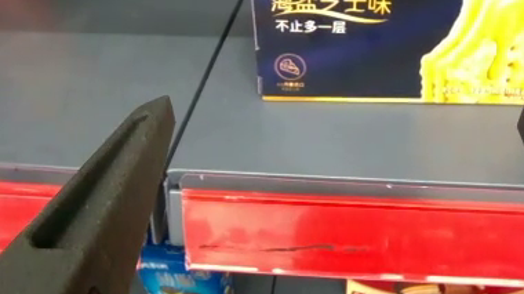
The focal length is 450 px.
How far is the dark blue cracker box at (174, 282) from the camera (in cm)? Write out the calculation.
Real size ≈ 10.5 cm
Endpoints: (143, 280), (231, 286)
Size in pixels = √((231 - 143)² + (286 - 280)²) = 88 px
Distance = focal length · real size / size in pixels = 450 · 10.5 / 88 = 53.7 cm
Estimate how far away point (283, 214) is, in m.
0.215
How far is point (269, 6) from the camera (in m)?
0.228
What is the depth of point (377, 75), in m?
0.252
